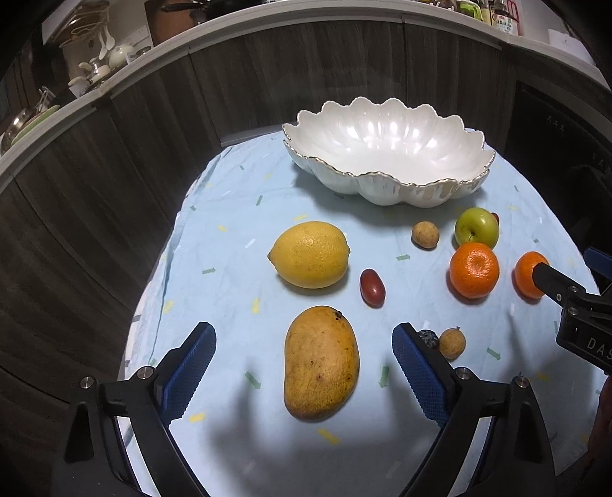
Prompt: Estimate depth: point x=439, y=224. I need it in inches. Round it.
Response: roughly 9 in

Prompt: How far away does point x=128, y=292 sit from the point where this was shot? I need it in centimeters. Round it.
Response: roughly 66 cm

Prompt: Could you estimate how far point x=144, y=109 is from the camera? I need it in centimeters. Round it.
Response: roughly 51 cm

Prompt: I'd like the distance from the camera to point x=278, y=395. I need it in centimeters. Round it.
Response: roughly 15 cm

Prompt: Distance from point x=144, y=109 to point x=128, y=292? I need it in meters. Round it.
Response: roughly 0.63 m

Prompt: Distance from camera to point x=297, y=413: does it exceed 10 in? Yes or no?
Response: no

